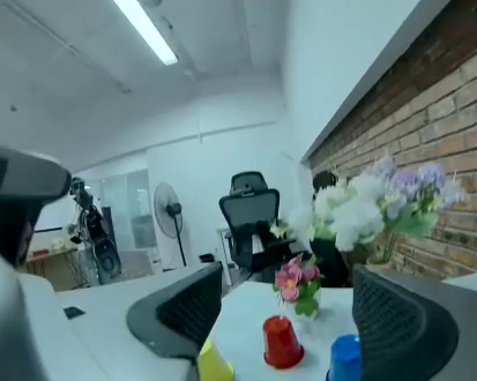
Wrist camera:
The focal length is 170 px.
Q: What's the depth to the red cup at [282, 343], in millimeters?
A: Its depth is about 225 mm.
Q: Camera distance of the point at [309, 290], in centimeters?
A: About 29.0 cm from the camera.
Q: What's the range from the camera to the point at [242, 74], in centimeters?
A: 268.0 cm, roughly.
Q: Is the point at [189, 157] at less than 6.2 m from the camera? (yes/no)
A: Yes
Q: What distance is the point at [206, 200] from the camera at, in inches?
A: Estimated at 107.2 in.
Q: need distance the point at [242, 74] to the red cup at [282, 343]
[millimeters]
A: About 3306 mm, straight-line.
